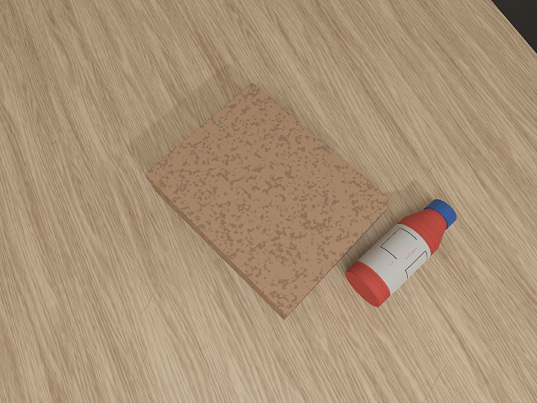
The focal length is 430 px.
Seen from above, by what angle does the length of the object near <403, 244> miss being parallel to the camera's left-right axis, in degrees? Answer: 42
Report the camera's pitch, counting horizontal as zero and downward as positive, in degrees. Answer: 70
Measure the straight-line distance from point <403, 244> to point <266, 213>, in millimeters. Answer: 132
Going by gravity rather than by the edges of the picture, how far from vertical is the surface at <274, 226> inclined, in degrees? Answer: 90
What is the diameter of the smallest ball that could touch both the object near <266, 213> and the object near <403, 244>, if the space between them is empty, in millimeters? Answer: 12
